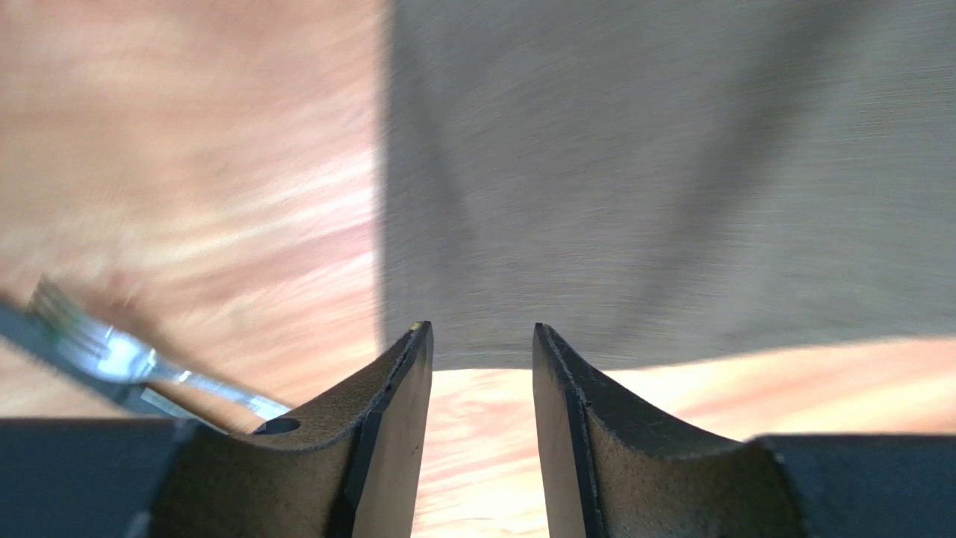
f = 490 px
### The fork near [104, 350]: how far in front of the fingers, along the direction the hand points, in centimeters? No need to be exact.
2

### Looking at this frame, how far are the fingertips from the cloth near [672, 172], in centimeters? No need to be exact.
11

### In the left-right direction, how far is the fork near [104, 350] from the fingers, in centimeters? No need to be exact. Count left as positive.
16

